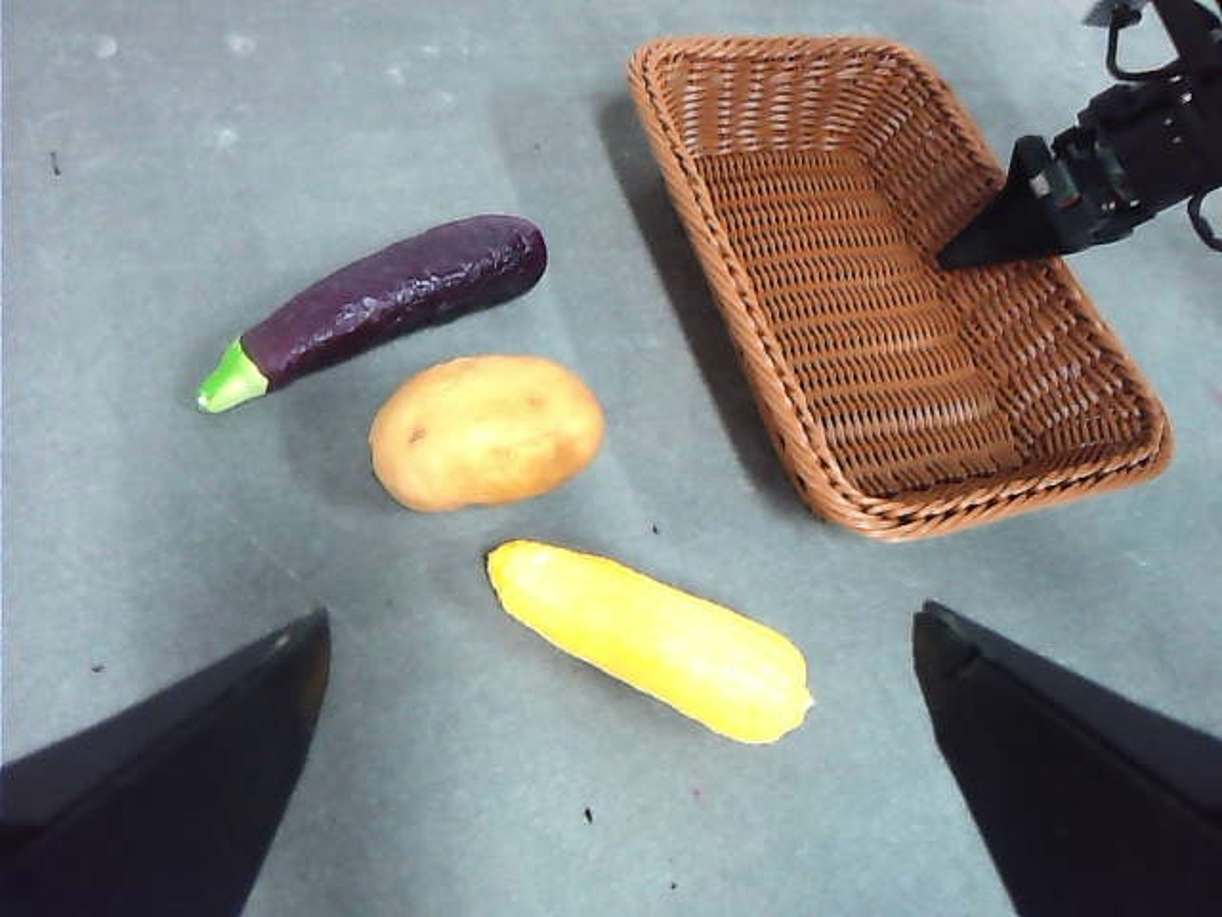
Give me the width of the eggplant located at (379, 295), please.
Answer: ~3.7 cm
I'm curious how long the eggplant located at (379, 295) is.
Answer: ~15.8 cm
